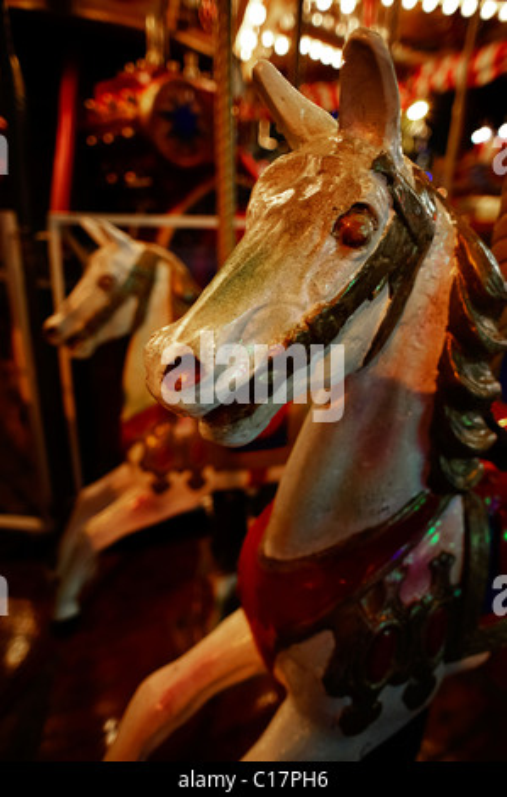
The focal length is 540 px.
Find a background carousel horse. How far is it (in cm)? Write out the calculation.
Pixel: (153, 433)
Opposite edges: (78, 609), (129, 236)
Size in the image = sqrt((129 - 78)^2 + (609 - 236)^2) = 376 px
Actual size: about 85.0 cm
Depth = focal length * actual size / size in the image = 540 * 85.0 / 376 = 122.1 cm
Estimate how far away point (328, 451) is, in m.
0.541
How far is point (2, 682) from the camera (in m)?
1.065
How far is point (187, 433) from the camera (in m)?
1.193
